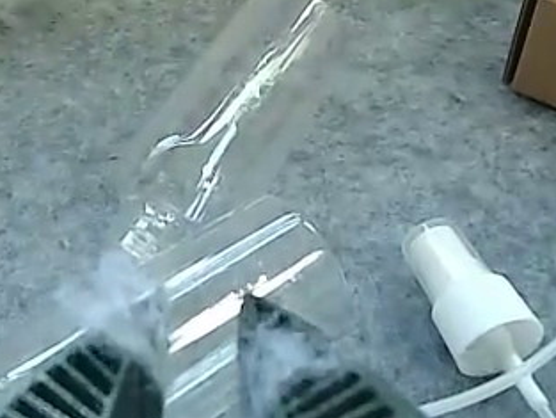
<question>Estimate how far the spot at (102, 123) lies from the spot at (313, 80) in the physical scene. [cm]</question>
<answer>8 cm</answer>
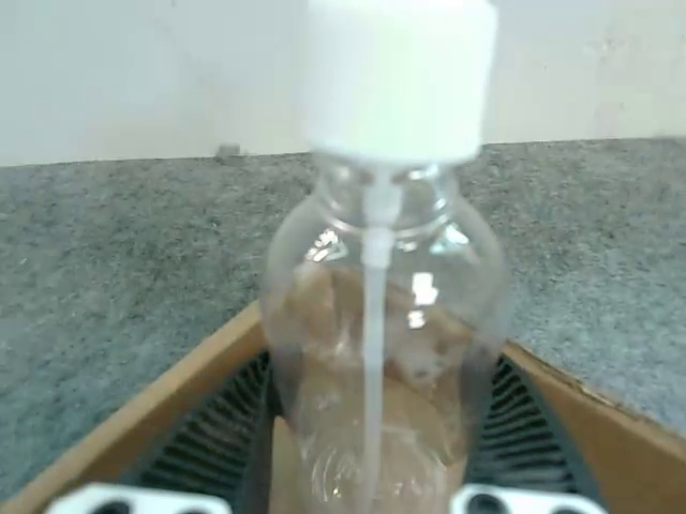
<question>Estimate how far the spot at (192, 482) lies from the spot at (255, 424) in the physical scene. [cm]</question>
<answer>2 cm</answer>
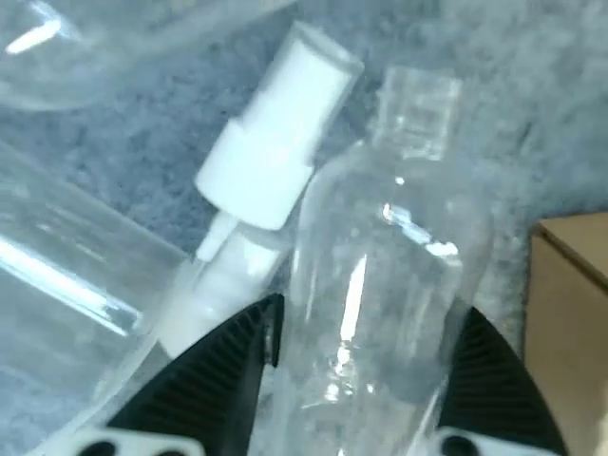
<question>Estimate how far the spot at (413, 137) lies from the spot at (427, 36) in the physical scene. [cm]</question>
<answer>2 cm</answer>
